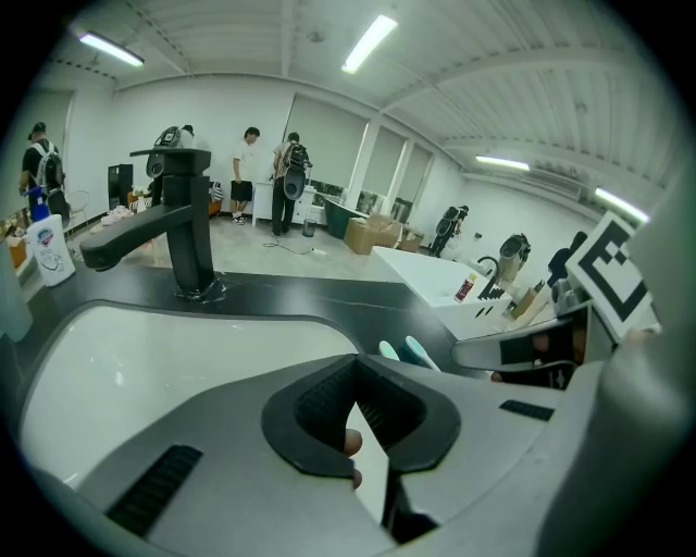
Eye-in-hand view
[request] please estimate depth for the spot at column 212, row 173
Answer in cm.
[reply] 211cm
[request] please estimate depth for the spot at column 247, row 269
Answer in cm.
[reply] 146cm
[request] please estimate depth for the spot at column 250, row 348
Answer in cm.
[reply] 16cm
[request] please estimate depth for the spot at column 323, row 252
Answer in cm.
[reply] 221cm
